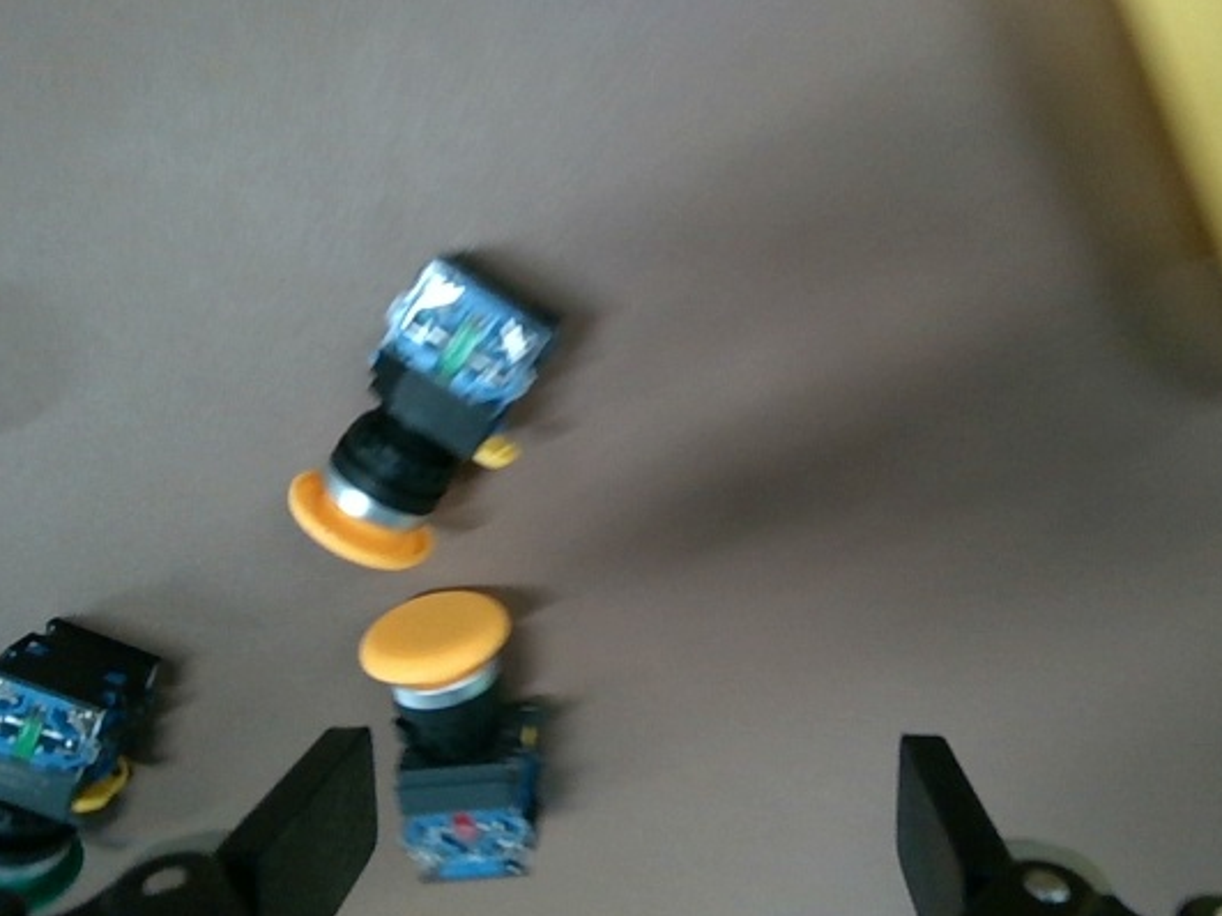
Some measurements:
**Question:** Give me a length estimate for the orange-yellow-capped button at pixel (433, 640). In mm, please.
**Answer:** ~39 millimetres

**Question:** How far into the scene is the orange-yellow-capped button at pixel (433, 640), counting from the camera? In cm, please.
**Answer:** ~24.1 centimetres

